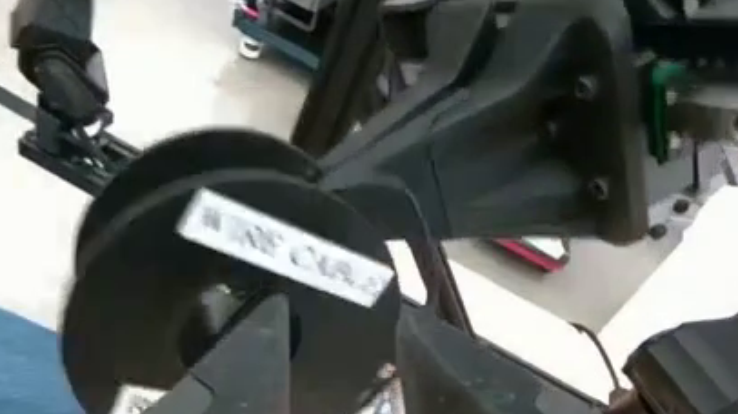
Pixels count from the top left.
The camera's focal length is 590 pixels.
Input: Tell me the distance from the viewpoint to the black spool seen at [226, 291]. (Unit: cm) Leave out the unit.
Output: 10.5
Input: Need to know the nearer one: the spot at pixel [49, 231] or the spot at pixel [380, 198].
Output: spot at pixel [380, 198]
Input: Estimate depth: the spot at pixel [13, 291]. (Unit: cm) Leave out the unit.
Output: 121.7
